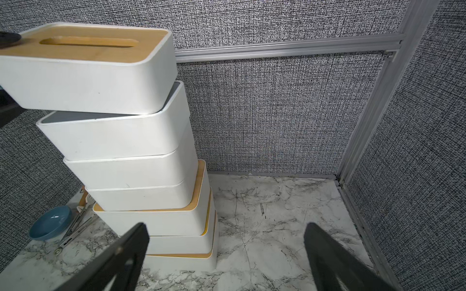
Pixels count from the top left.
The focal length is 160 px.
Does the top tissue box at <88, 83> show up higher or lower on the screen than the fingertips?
In the photo, the top tissue box at <88, 83> appears higher than the fingertips.
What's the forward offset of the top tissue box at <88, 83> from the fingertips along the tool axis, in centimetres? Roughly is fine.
Around 13cm to go.
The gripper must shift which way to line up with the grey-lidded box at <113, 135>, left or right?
I'd say left.
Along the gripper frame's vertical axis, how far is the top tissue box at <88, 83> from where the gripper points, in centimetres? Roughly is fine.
You'd move 6cm up.
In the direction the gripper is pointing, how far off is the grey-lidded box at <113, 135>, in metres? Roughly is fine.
Approximately 0.14m.
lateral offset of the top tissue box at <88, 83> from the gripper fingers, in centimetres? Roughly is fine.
16cm left, more or less.
